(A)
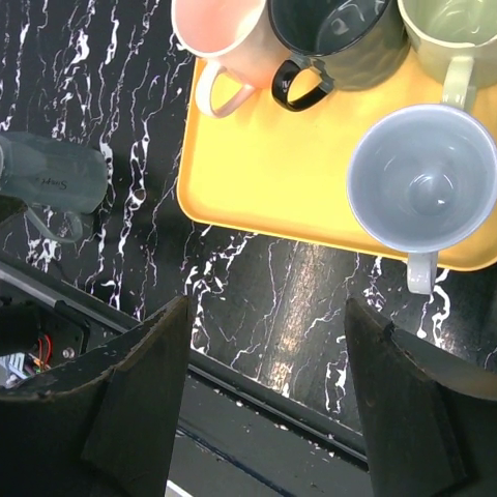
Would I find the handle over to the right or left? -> right
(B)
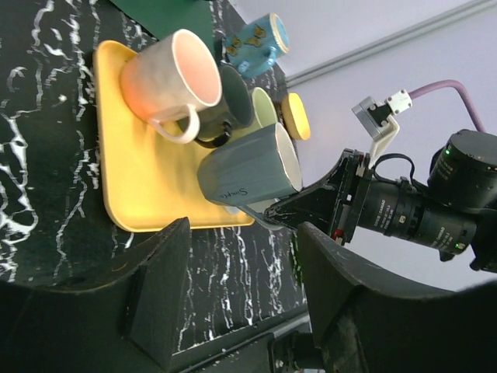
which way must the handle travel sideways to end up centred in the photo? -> right
